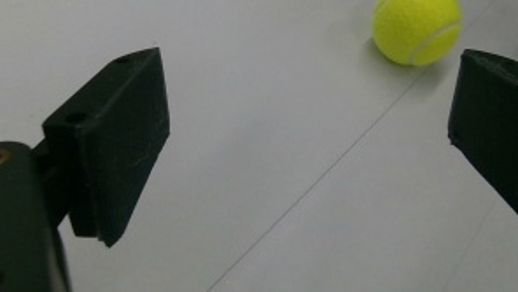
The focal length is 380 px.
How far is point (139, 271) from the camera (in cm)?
19.1
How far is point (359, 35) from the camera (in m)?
0.329
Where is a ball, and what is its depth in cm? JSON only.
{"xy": [417, 20], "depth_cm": 26.9}
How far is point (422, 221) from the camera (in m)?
0.233
